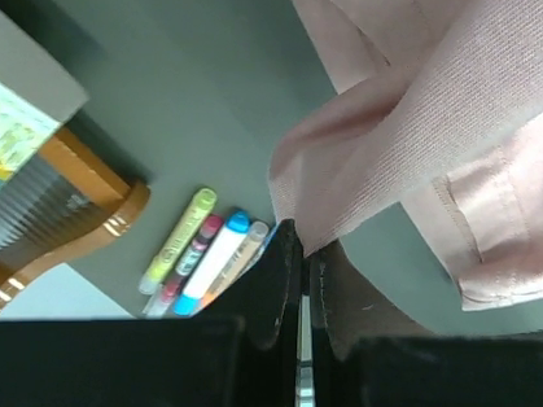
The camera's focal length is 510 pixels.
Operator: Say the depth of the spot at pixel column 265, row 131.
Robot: 23.6 cm
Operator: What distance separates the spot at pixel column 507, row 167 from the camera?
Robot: 20.5 cm
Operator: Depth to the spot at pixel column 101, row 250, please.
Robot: 35.6 cm
